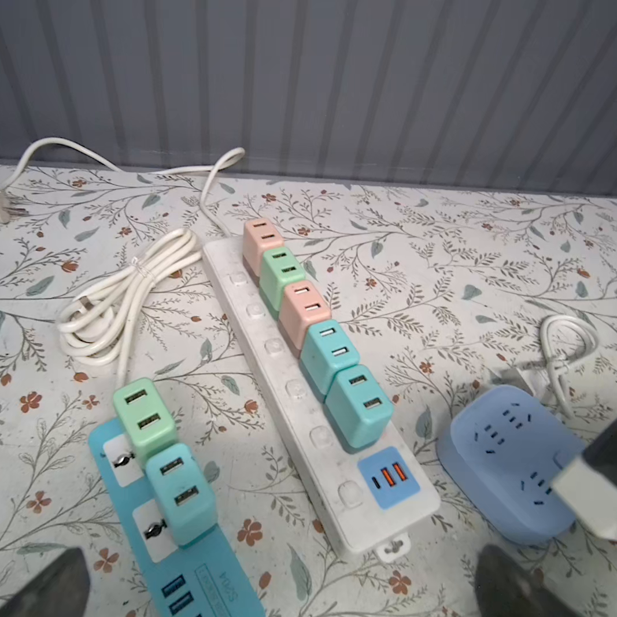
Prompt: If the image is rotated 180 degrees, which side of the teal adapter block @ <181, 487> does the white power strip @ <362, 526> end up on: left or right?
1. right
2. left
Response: 2

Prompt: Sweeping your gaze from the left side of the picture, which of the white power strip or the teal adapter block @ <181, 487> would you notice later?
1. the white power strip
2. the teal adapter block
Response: 1

